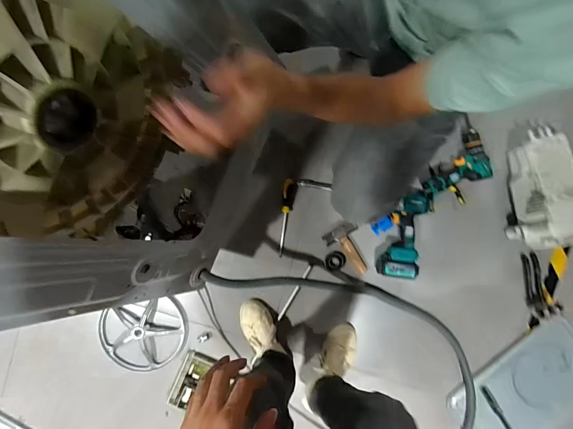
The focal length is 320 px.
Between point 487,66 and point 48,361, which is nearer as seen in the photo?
point 487,66

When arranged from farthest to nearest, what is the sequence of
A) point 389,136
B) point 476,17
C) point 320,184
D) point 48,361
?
1. point 48,361
2. point 320,184
3. point 389,136
4. point 476,17

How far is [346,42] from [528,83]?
1.388 ft

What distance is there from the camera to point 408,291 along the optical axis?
3.493ft

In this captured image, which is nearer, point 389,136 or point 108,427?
point 389,136

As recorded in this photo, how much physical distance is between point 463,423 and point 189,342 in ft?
2.990

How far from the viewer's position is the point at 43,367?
43.31 inches

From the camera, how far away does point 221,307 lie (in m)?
1.039

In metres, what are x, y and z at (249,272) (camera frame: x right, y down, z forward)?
(-0.118, 0.183, 1.031)

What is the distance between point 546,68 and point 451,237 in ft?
2.589

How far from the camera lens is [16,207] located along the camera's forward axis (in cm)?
44.5

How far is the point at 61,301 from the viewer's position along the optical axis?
1.573 feet

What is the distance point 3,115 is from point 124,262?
25.8 centimetres

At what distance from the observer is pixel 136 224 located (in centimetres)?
92.4

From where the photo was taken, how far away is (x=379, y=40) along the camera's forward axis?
25.81 inches

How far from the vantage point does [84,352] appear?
115.9 cm

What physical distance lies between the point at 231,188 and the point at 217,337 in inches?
22.28

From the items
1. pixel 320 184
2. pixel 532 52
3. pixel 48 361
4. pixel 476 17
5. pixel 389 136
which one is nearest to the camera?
pixel 532 52

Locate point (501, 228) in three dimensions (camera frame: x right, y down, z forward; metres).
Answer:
(0.670, 0.045, 1.014)

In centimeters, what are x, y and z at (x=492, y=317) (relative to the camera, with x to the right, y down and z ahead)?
(66.4, 33.2, 104.6)

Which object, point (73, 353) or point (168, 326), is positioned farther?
point (73, 353)

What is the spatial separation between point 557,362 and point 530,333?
0.410 feet

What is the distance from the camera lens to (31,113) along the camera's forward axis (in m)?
0.384
